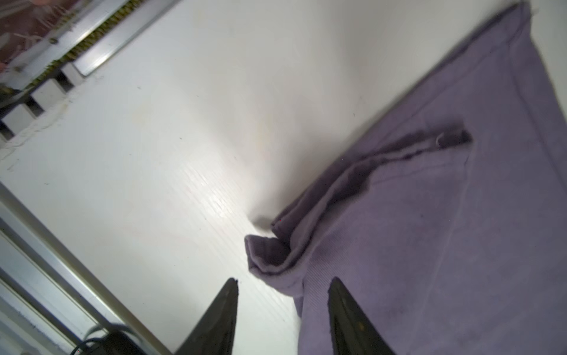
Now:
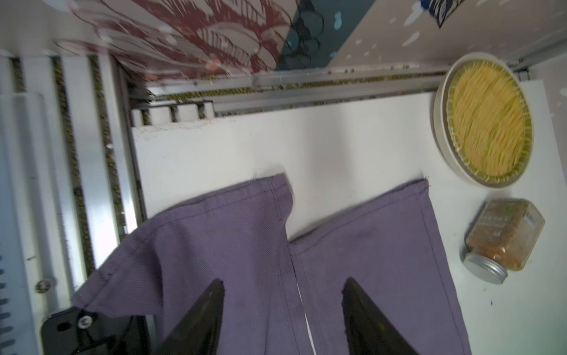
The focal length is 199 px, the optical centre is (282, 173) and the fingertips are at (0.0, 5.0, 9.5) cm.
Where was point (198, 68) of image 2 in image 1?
[28, 10]
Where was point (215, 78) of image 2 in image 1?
[73, 14]
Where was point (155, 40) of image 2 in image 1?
out of view
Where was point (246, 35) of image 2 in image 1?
out of view
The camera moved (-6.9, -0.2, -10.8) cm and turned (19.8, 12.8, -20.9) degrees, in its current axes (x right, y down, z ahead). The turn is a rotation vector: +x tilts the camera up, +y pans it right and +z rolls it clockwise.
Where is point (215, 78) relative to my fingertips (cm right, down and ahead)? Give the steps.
Match in image 1: (73, 14)
Lens distortion: small
Without the rotation = (73, 14) rotated by (-19.8, -12.8, 20.9) degrees = (96, 19)
Disparity in x = 96 - 215 = -119 px
Pixels from centre = 96 - 282 = -186 px
Depth = (focal length · move right - pixels from centre · move ahead) / disparity = (199 · (-6.9) - (-186) · (-10.8)) / (-119) = (-1373.1 - 2008.8) / (-119) = -3381.9 / (-119) = 28.4 cm
Right of the camera ≈ -9.5 cm
Down from the camera ≈ -12.7 cm
From the fingertips = (right, down, depth) - fingertips = (-9.5, -12.7, 28.4) - (0.0, 5.0, 9.5) = (-9.5, -17.7, 18.9) cm
Between the fingers? no
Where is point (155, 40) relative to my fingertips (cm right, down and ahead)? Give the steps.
Match in image 1: out of view, so can't triangulate
Estimated depth ≈ 19.6 cm
Right of the camera ≈ -12.5 cm
Down from the camera ≈ -12.3 cm
From the fingertips = (right, down, depth) - fingertips = (-12.5, -12.3, 19.6) - (0.0, 5.0, 9.5) = (-12.5, -17.3, 10.1) cm
Between the fingers? no
